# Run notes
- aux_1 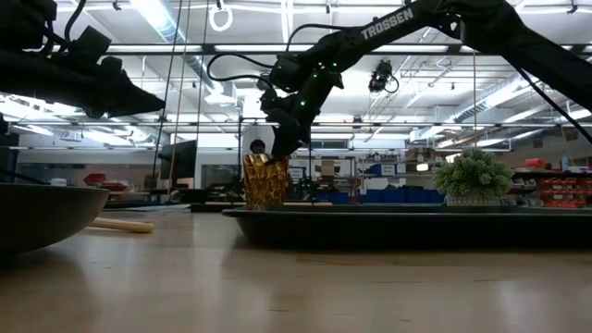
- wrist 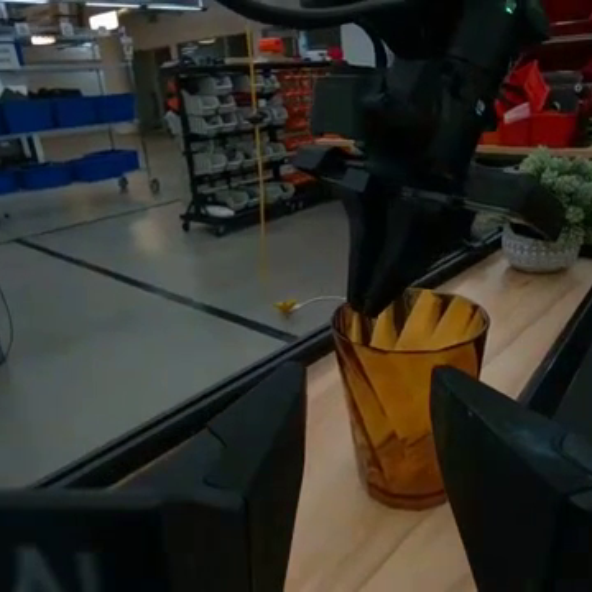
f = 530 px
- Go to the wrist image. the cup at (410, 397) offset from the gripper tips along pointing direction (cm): 15.6
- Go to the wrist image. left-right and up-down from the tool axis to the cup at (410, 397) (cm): 3.3 to the right, then 9.1 down
